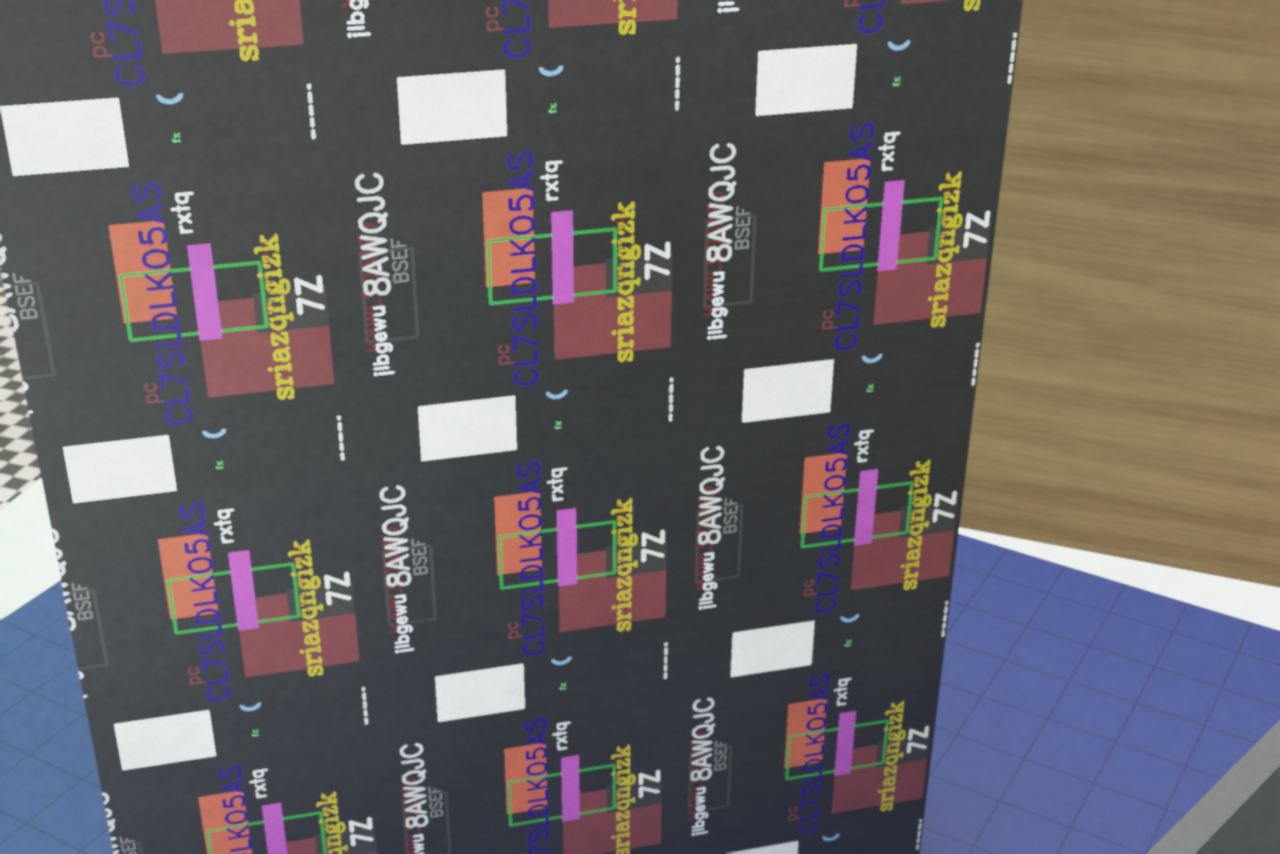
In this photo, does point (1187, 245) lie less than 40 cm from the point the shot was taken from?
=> nope
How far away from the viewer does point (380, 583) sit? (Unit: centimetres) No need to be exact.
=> 38 cm
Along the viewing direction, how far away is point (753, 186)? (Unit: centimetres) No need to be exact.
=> 35 cm
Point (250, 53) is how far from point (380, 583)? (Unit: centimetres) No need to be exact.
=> 12 cm
